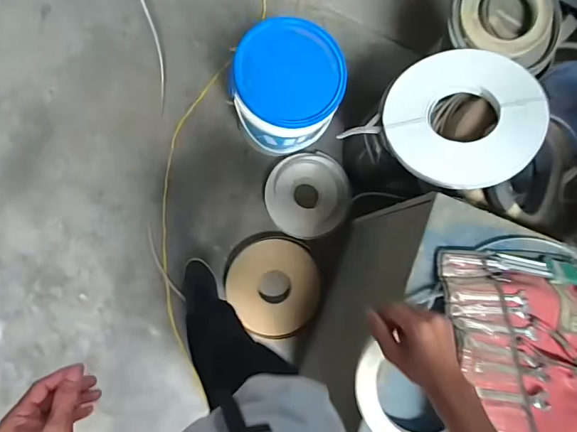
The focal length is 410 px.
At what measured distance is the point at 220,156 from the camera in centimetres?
138.3

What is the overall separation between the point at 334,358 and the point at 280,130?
69.5 cm

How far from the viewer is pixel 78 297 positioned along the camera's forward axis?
4.246ft

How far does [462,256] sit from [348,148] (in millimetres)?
690

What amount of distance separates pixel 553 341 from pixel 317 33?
88.7cm

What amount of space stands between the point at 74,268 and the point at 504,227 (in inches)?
48.72

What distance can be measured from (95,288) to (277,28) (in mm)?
971

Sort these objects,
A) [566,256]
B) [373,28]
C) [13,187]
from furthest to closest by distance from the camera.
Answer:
[373,28], [13,187], [566,256]

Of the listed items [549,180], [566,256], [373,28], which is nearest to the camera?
[566,256]

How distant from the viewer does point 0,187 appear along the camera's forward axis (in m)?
1.266

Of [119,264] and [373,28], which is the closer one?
[119,264]

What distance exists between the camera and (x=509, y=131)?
3.025 feet

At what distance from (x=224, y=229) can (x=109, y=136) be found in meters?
0.495

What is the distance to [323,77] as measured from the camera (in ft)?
3.562

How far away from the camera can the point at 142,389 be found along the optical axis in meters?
1.253

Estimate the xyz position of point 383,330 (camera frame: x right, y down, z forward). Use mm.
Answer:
(120, 145, 512)

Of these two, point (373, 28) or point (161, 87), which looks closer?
point (161, 87)

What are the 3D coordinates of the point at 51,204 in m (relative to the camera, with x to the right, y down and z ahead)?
(-0.766, -0.036, 1.309)

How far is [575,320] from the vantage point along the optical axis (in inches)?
29.69

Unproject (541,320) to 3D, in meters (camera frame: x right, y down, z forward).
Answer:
(0.472, 0.195, 0.757)

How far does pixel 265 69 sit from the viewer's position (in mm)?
1063

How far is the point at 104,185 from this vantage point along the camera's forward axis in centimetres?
135.0

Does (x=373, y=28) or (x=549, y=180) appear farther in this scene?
(x=373, y=28)
